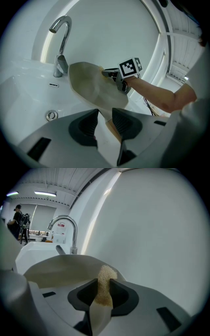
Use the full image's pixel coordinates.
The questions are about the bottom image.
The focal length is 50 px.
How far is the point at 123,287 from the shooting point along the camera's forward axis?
0.06 meters

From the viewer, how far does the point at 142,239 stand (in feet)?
0.70

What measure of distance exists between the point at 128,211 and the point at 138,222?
4.75 inches

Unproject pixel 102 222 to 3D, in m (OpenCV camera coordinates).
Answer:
(-0.017, -0.285, 0.414)

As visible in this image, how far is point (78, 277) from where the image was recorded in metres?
0.17

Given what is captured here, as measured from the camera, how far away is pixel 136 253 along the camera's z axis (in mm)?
232

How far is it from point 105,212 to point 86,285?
56.0 centimetres

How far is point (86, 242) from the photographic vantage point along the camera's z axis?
1.793ft

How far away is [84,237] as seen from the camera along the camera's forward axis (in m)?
0.52

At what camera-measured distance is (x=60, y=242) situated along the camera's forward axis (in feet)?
3.29

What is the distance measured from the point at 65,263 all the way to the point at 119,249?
29.0cm

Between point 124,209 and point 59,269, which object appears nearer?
point 59,269

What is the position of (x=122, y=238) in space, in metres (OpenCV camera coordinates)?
(0.112, -0.094, 0.289)

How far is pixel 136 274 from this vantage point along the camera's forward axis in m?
0.22

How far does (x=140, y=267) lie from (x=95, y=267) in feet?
0.73

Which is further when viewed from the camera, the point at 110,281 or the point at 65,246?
the point at 65,246

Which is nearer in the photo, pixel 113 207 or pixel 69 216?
pixel 69 216
